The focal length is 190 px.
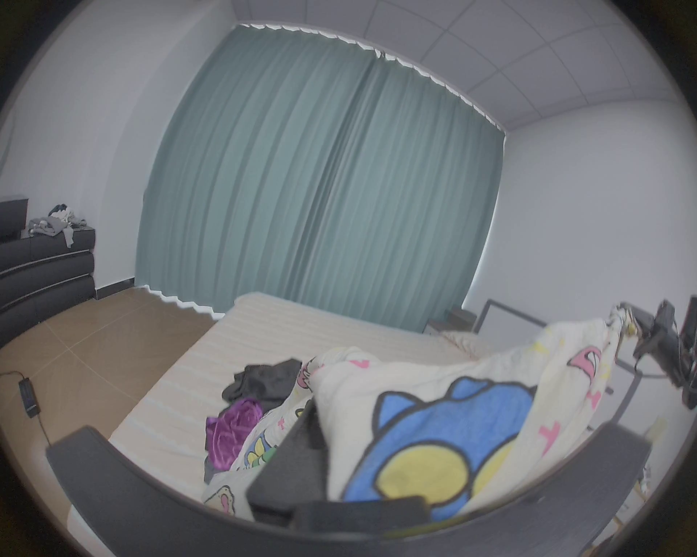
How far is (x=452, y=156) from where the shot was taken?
4.825 ft

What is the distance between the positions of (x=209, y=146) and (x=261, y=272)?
1.16 meters

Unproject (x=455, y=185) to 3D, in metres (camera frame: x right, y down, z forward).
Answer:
(1.043, -0.893, 1.544)

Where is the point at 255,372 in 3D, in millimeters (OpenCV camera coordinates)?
(-244, 252, 439)

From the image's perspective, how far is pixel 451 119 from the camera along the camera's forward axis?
138.3 centimetres

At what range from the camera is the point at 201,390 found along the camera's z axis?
38.2cm

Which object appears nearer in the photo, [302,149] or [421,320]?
[302,149]

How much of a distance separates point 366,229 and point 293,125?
103.4 cm

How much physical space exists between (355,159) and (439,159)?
32.15 inches

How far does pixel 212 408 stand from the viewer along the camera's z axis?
0.35m

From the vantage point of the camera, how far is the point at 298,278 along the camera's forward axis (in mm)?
1484

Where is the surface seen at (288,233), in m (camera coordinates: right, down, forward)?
(-0.458, -0.351, 1.404)

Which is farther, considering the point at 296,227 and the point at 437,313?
the point at 437,313

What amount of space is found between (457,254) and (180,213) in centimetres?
257.2

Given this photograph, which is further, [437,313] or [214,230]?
[437,313]

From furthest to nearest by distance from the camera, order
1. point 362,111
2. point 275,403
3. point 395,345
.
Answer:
point 362,111 → point 395,345 → point 275,403

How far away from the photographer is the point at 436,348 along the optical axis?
1.22 m

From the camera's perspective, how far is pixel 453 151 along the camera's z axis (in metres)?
1.46

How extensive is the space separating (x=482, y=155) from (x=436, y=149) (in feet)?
2.14

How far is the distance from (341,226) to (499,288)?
5.132 ft

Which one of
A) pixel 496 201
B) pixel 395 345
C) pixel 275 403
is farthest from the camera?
pixel 496 201

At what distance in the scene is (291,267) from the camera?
1446mm

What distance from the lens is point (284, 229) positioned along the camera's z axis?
139.3 centimetres
